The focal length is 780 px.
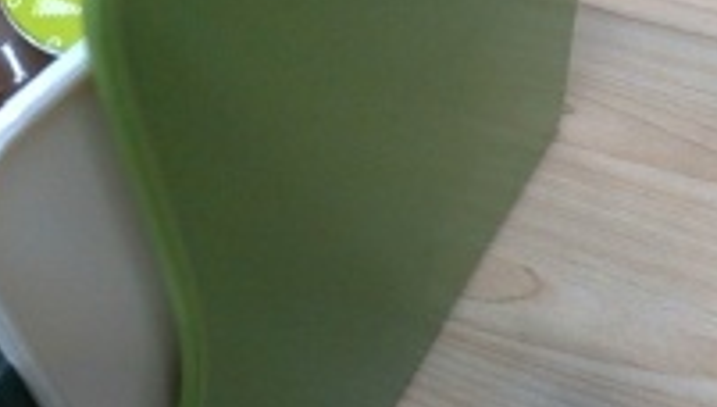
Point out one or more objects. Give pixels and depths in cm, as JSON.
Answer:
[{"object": "green shell", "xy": [351, 126], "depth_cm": 10.8}, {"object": "white drawer wall", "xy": [65, 301], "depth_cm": 6.9}]

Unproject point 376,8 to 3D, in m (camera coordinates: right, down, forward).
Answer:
(0.002, -0.025, 0.105)

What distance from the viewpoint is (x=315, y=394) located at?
0.125m

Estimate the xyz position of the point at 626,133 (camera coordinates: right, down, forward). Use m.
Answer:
(0.074, -0.019, 0.221)

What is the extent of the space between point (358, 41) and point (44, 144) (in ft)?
0.165

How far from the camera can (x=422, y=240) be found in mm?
150

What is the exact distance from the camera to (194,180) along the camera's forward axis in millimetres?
70

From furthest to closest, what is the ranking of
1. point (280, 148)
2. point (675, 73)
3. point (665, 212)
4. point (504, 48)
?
point (675, 73) → point (665, 212) → point (504, 48) → point (280, 148)

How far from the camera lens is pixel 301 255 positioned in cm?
10.6

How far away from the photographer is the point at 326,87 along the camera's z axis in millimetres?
99

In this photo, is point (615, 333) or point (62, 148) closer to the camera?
point (62, 148)

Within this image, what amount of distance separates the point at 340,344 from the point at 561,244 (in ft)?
0.286

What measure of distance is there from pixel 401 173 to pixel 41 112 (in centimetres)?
7.6

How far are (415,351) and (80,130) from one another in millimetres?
116

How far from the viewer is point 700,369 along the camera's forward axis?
0.169 meters

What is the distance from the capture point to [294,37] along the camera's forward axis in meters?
0.089

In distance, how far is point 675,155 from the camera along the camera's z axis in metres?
0.213

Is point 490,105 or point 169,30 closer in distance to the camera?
point 169,30
